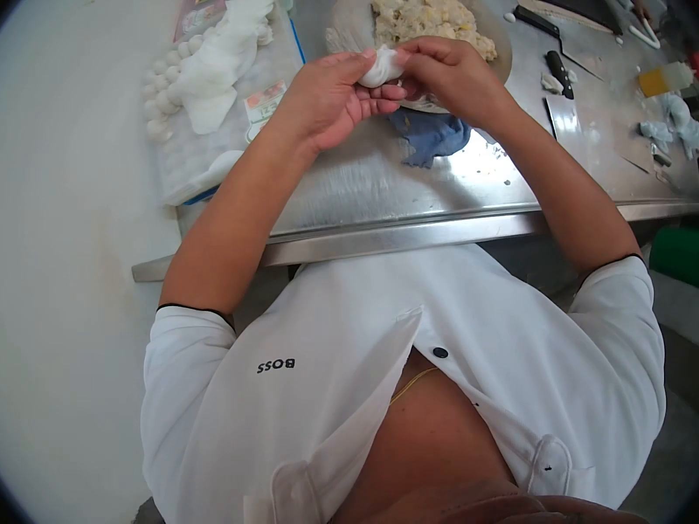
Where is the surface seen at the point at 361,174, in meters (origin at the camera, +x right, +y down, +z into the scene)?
(0.020, -0.144, 0.426)

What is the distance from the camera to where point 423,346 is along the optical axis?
0.180 meters

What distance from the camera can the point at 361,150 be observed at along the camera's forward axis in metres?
0.418

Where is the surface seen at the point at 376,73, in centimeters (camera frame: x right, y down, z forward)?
(2.7, -18.5, 21.6)

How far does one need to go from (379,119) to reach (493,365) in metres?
0.397

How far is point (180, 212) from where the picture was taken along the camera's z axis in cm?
46.8

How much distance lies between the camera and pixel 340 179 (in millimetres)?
431

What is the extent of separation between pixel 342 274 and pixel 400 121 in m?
0.287

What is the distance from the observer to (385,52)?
0.671 feet

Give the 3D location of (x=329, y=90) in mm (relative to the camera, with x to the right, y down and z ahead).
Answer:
(-17, -142, 191)

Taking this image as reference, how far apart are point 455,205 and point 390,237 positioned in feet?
0.660

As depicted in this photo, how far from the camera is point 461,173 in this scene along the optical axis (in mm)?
408

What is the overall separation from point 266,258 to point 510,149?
1.012ft

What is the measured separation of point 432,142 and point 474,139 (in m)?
0.087

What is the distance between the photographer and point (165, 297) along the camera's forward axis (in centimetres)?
24.2

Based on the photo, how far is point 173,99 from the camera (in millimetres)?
316

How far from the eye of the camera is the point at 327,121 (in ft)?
0.701
